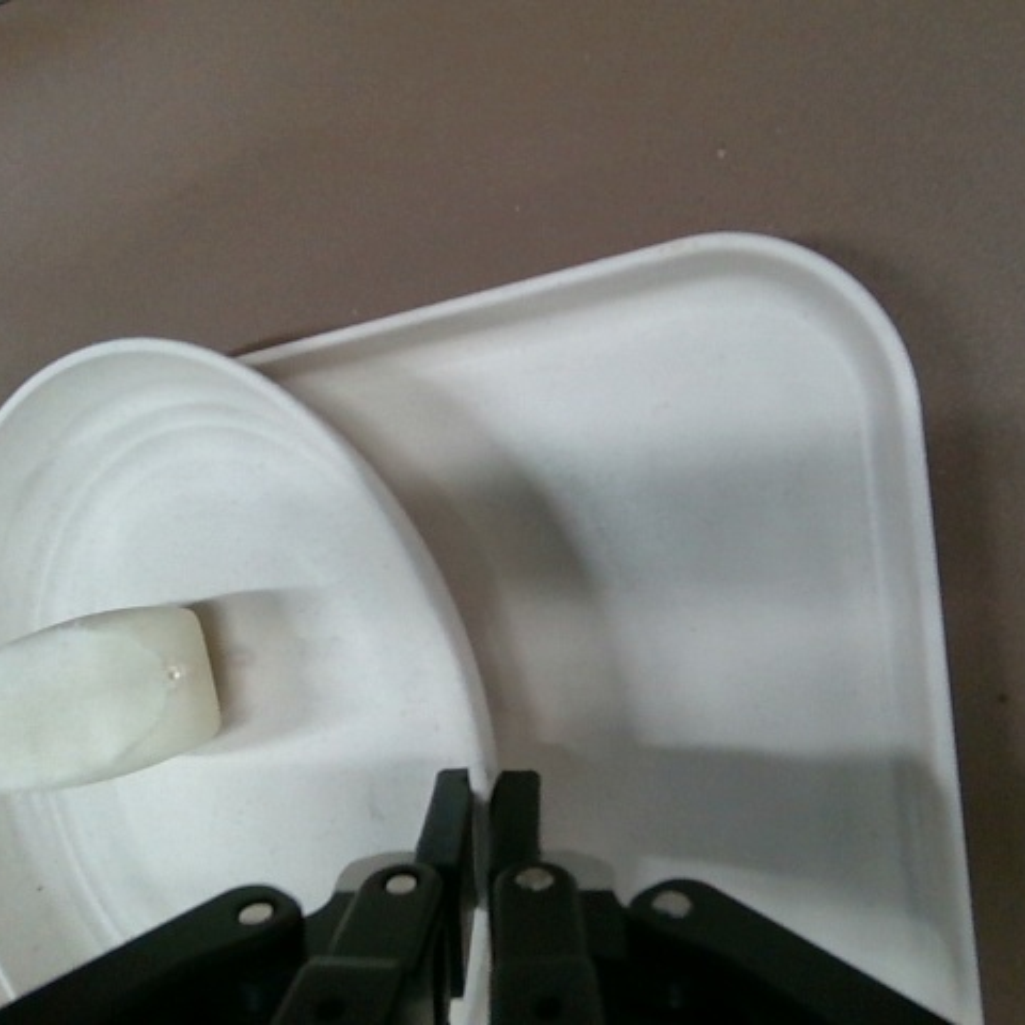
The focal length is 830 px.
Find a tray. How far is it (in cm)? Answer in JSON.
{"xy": [731, 537], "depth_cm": 15.4}
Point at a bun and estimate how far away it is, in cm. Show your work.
Location: (77, 697)
Endpoints: (59, 626), (100, 780)
Size in the image = sqrt((100 - 59)**2 + (780 - 626)**2) = 159 px
Physical size ~ 3.5 cm
Depth = focal length * physical size / size in the image = 830 * 3.5 / 159 = 18.3 cm
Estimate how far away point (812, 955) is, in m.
0.098
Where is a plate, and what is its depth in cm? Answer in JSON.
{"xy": [131, 481], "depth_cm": 21.7}
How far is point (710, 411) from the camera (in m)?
0.154
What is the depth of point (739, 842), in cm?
15.7
